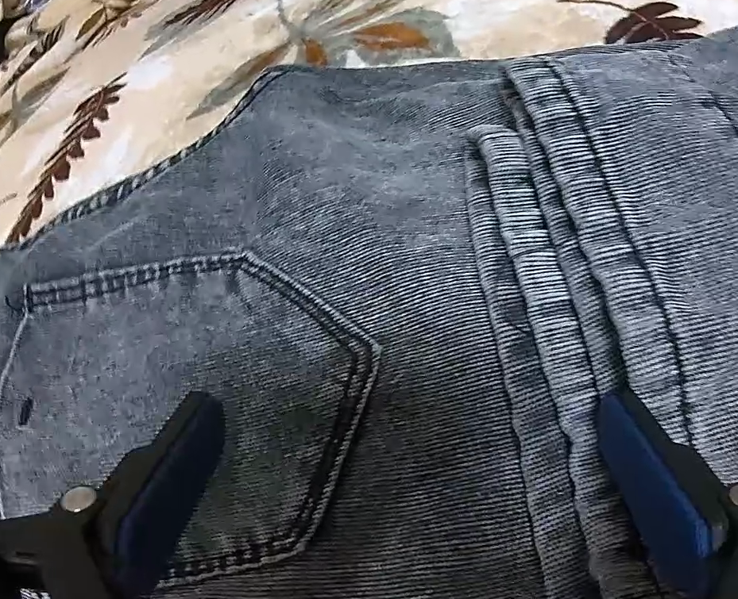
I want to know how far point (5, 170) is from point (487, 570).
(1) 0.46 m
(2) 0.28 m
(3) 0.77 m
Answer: 1
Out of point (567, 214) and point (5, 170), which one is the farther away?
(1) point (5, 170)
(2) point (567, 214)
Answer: 1
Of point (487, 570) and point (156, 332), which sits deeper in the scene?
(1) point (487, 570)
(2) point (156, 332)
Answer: 2
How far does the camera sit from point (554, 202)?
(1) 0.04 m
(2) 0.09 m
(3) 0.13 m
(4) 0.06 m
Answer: 3
